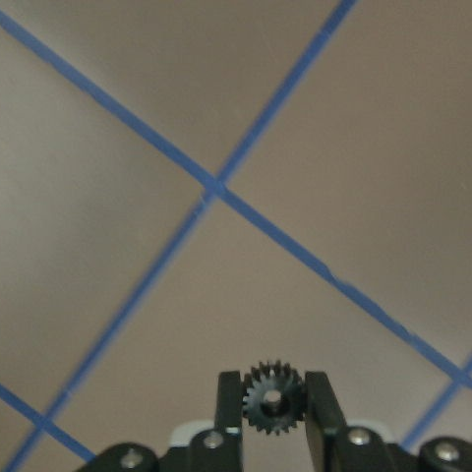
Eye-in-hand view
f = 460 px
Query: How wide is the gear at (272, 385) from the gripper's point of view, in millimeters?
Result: About 19 millimeters
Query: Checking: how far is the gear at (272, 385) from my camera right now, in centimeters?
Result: About 14.4 centimeters
